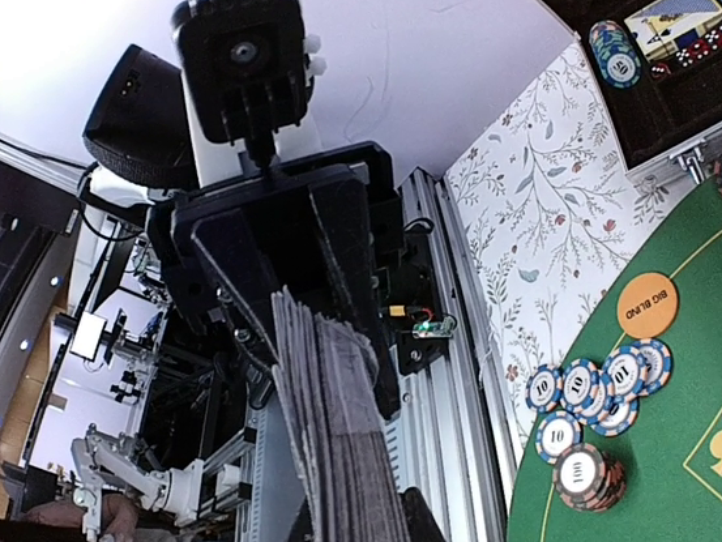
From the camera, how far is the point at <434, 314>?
18.4 inches
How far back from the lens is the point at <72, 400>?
113.4 inches
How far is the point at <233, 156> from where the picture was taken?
7.8 inches
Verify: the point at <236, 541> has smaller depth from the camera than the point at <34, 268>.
Yes
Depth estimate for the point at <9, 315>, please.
136.4 inches
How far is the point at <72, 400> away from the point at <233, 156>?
142.9 inches
